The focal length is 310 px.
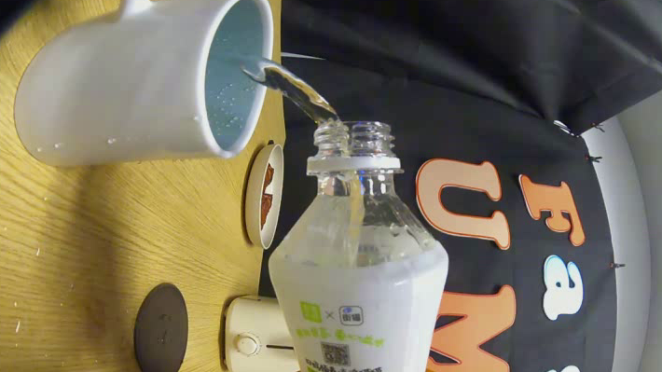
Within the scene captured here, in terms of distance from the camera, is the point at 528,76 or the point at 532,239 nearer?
the point at 532,239

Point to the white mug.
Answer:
[135,83]

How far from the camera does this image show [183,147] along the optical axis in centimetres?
9.1

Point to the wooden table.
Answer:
(42, 251)

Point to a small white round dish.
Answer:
(264, 195)

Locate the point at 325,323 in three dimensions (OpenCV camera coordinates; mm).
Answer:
(-2, 43, 77)

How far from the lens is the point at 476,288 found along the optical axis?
0.651 metres

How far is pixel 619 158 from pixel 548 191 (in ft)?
4.018

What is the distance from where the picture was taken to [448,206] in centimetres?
77.3

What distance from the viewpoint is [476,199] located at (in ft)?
2.646

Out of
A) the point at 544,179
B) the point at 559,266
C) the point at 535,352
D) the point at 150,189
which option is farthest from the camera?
the point at 544,179

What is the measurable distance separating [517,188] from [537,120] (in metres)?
0.531

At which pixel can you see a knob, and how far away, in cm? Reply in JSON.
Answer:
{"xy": [245, 344], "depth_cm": 30.1}

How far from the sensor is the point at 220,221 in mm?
349

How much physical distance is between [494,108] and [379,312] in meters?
1.232

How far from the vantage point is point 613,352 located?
633mm

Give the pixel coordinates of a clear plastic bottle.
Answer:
[359, 288]

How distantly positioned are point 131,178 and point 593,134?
2111mm

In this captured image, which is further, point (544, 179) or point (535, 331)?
point (544, 179)

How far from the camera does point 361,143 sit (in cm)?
9.3

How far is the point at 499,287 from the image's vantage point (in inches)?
26.13

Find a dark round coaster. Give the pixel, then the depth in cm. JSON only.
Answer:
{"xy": [161, 333], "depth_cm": 17.9}

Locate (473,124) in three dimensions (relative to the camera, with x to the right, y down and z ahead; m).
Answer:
(0.480, -0.267, 0.972)
